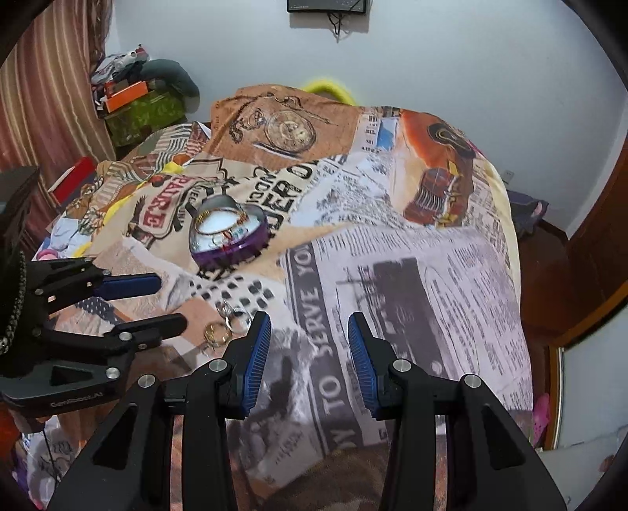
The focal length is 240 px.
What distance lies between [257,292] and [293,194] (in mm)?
193

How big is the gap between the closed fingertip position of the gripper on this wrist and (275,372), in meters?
0.061

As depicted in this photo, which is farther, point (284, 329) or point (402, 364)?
point (284, 329)

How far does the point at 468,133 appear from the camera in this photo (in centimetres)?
101.0

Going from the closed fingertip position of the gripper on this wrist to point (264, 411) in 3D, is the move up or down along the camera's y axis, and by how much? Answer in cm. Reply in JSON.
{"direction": "down", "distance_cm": 6.7}

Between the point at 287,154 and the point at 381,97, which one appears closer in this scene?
the point at 287,154

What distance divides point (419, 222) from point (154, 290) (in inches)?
12.99

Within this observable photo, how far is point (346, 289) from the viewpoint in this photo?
0.713ft

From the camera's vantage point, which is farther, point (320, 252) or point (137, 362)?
point (320, 252)

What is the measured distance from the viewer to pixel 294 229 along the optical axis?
1.002 feet

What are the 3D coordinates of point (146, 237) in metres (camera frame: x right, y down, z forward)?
(-0.234, -0.033, 0.299)

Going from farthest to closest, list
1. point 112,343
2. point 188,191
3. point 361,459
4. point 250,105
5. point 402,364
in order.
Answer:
1. point 250,105
2. point 188,191
3. point 361,459
4. point 112,343
5. point 402,364

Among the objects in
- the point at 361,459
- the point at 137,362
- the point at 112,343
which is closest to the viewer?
the point at 112,343

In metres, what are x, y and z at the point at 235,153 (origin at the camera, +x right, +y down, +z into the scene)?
(-0.164, -0.246, 0.504)

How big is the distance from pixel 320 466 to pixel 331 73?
146.6cm

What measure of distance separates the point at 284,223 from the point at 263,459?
266mm

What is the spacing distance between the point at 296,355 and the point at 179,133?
1088mm

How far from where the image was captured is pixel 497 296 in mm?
220

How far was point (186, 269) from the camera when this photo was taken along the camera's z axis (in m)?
0.279

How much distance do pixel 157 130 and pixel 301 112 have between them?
125.8 centimetres

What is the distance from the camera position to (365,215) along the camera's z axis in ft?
0.944

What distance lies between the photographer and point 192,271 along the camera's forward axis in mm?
278

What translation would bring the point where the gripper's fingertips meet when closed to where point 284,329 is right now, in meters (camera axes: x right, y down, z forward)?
(-0.019, 0.020, 0.061)

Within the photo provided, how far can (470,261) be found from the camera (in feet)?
0.839

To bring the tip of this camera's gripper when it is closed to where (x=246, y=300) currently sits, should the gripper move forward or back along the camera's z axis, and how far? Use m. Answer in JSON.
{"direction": "forward", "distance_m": 0.076}

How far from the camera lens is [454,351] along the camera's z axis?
0.612 ft

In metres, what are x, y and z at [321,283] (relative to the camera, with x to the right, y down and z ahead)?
(0.013, 0.021, 0.217)
